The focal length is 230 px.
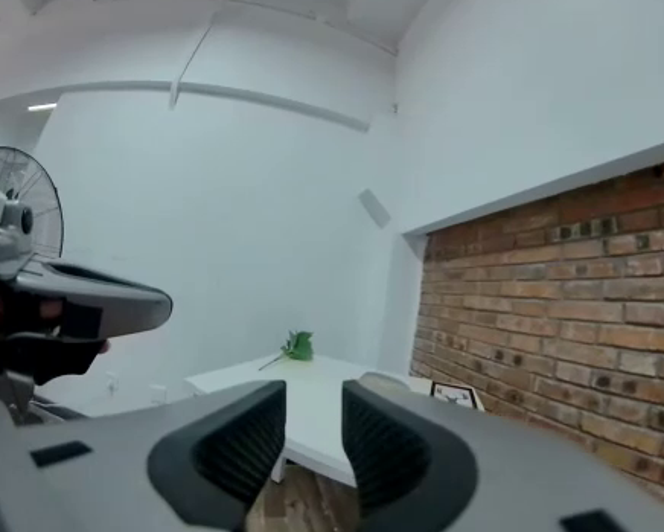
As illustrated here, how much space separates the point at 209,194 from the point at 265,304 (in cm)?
66.3

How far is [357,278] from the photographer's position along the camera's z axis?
130.5 centimetres

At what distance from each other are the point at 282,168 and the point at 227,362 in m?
1.10

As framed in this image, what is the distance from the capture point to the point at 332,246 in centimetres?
127.7

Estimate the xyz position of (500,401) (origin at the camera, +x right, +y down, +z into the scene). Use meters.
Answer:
(0.601, 0.471, 0.650)

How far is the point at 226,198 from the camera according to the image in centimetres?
111.6

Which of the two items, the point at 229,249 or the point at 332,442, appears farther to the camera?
the point at 229,249

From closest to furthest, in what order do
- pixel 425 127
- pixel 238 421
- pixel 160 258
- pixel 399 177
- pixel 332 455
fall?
pixel 238 421 → pixel 332 455 → pixel 160 258 → pixel 425 127 → pixel 399 177

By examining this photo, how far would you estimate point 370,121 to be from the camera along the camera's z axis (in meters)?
1.37

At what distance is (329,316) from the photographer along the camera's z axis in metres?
1.24

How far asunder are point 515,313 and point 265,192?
125.3 centimetres

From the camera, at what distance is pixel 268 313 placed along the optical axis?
1.14m

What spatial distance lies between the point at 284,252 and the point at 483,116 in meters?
1.10

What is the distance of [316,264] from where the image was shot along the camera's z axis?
1238 mm

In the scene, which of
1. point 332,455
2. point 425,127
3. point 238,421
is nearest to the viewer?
point 238,421

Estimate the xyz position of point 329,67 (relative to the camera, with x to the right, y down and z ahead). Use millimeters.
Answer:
(13, -1391, 1318)

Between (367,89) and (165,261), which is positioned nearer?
(165,261)

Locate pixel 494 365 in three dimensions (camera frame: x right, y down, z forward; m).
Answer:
(0.600, 0.359, 0.721)

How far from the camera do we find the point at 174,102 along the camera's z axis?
1.04 meters

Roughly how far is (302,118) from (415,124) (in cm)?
68.6

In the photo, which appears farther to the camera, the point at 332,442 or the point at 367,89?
the point at 367,89

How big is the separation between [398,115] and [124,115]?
181.1 centimetres

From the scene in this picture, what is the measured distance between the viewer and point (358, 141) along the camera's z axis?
139.1cm
